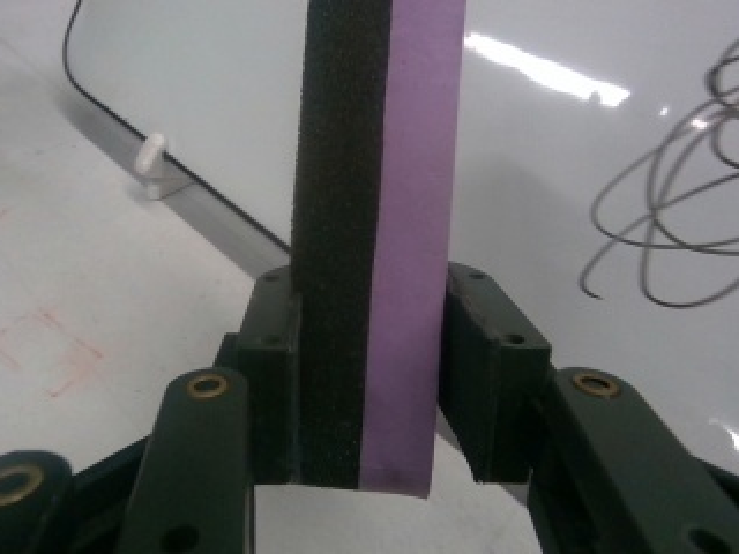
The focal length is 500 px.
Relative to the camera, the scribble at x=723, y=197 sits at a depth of 5.9 in.
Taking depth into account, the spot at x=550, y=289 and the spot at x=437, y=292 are 3.4 in apart.
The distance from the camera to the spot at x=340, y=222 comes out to 3.7 in.
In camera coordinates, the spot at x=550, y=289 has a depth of 6.6 in.
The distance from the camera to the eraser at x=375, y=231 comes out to 3.7 in.
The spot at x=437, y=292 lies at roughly 3.8 in from the camera.
